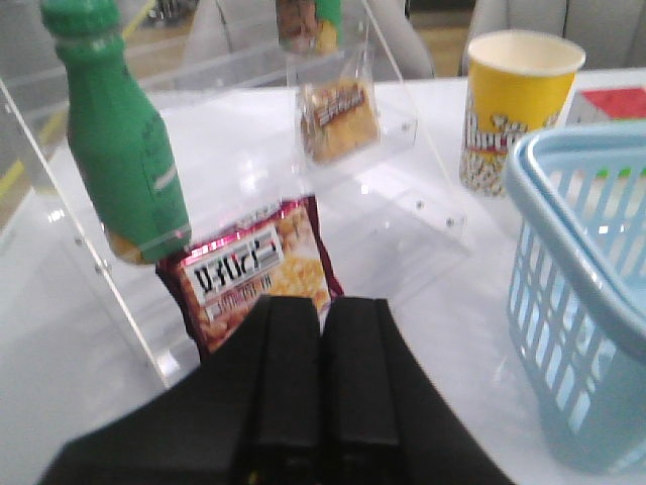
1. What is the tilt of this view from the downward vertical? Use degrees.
approximately 48°
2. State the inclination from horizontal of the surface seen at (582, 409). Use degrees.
approximately 84°
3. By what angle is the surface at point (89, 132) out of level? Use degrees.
approximately 72°
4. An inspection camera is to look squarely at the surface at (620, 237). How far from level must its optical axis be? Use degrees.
approximately 1°
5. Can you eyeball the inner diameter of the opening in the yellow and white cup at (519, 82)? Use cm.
approximately 10.1 centimeters
